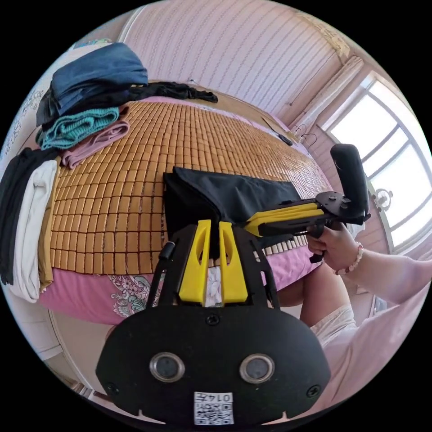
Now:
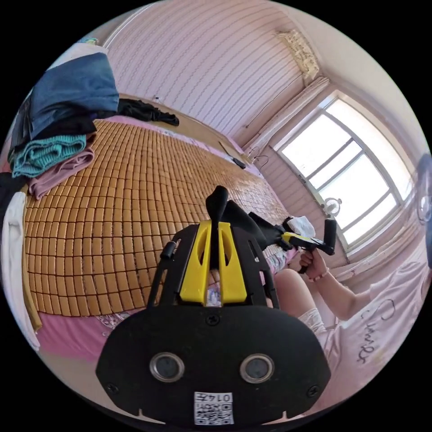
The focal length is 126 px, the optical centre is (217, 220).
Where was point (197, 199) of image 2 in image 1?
[239, 167]
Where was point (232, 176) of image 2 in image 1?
[278, 151]
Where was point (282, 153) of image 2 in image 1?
[331, 133]
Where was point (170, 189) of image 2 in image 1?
[209, 155]
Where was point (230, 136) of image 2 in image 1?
[274, 113]
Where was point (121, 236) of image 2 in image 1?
[151, 196]
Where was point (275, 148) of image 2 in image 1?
[323, 128]
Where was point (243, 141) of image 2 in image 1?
[289, 119]
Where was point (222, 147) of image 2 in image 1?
[266, 123]
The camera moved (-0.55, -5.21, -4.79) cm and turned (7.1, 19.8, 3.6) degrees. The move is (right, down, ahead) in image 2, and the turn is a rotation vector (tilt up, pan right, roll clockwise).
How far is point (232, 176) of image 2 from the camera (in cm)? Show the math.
Same point in image 1: (278, 151)
Lens distortion: too large to triangulate
Estimated depth ≈ 89.7 cm
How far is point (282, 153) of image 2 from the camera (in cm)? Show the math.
Same point in image 1: (331, 133)
Lens distortion: too large to triangulate
Estimated depth ≈ 201.5 cm
